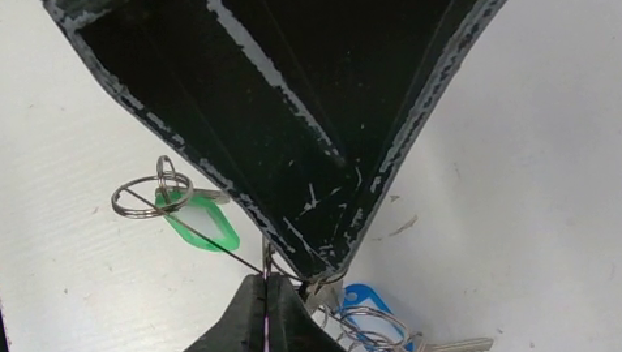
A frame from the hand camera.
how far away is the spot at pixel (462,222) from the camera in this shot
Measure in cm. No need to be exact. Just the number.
30
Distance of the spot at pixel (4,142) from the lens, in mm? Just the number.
334
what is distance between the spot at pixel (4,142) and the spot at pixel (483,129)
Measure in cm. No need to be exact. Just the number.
28
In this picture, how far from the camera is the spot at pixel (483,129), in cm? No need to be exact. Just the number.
31
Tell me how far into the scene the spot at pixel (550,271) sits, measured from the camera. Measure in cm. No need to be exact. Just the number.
29
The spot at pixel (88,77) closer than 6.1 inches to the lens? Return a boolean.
false
